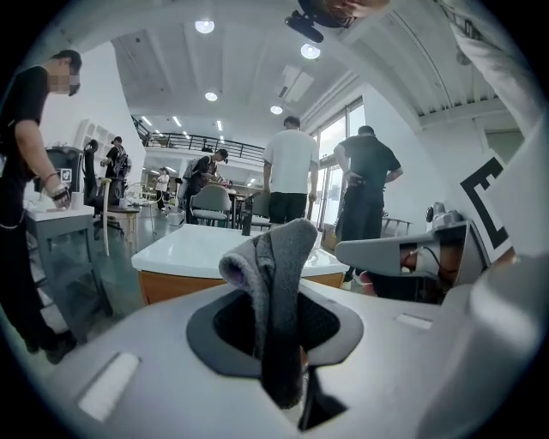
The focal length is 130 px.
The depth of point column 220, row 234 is 0.54 m.
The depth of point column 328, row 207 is 4.25 m.
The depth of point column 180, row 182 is 1.90 m.
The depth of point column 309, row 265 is 0.35 m.
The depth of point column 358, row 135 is 1.01 m.
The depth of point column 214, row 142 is 5.31 m.
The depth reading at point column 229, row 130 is 5.20 m.
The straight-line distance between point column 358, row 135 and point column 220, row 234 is 1.44 m.
